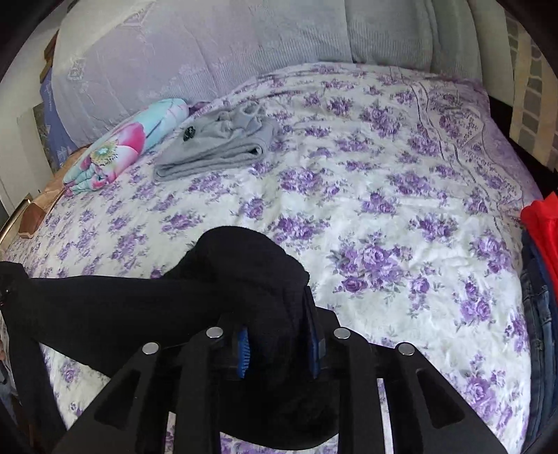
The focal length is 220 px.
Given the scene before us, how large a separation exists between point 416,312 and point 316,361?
11.9 cm

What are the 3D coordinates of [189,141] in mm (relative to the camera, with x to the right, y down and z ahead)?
(-194, -206, 395)

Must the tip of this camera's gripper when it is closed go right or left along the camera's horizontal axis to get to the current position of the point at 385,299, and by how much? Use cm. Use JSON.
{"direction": "right", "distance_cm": 8.4}

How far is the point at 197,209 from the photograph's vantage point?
0.28 m

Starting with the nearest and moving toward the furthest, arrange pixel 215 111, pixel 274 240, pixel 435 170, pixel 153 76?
pixel 274 240, pixel 435 170, pixel 215 111, pixel 153 76

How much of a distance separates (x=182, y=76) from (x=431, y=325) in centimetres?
90.1

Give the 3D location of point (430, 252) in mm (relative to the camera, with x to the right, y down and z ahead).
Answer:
(147, 14, 174)

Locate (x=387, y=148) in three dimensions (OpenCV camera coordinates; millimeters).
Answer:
(199, -166, 341)

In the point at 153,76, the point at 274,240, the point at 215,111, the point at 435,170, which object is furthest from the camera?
the point at 153,76

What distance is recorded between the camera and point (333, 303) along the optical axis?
0.16m

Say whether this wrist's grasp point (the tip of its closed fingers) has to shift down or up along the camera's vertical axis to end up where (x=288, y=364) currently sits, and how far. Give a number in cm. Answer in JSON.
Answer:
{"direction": "down", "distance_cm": 2.7}

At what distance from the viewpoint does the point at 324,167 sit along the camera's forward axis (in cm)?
30.6

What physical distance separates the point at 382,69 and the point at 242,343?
2.174ft

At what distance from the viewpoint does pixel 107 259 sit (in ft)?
0.79

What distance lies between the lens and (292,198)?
0.863ft

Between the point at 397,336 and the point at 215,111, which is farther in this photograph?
the point at 215,111

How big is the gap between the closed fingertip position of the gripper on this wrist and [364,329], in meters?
0.07

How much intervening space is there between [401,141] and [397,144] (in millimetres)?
15

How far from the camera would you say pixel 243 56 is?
0.48 m

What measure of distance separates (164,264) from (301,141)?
327 millimetres

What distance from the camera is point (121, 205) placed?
1.127ft

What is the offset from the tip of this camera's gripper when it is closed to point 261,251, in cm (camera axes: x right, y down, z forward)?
(-1.3, -2.8, 0.7)

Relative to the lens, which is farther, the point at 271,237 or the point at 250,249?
the point at 271,237

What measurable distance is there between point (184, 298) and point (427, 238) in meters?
0.23

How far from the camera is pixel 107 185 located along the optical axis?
41.8 cm

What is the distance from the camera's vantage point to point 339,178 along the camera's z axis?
0.28 m

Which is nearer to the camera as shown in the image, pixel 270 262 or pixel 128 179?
pixel 270 262
